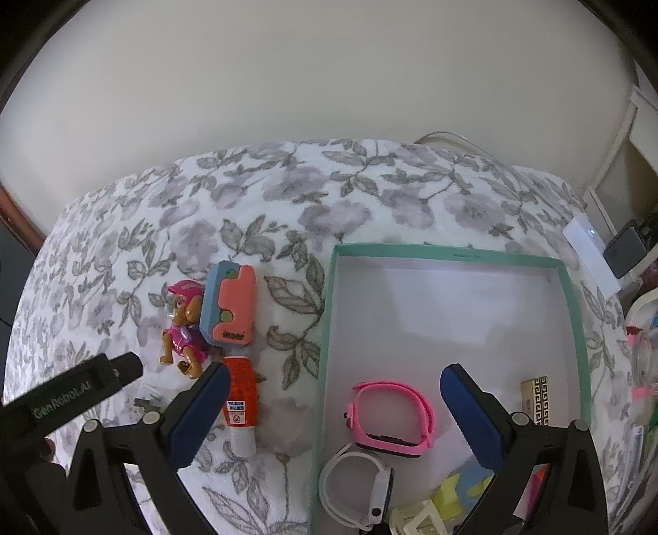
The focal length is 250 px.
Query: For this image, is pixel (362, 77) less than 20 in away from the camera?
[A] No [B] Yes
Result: [B]
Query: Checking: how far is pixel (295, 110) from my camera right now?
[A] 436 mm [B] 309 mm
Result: [B]
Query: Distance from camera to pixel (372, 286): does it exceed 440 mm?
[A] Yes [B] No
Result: [B]
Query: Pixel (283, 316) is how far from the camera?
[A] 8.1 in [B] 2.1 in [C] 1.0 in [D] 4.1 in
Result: [A]
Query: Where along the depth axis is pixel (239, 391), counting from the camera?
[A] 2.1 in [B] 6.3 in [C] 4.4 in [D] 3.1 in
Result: [B]
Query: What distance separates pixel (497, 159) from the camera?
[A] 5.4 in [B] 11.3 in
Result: [B]
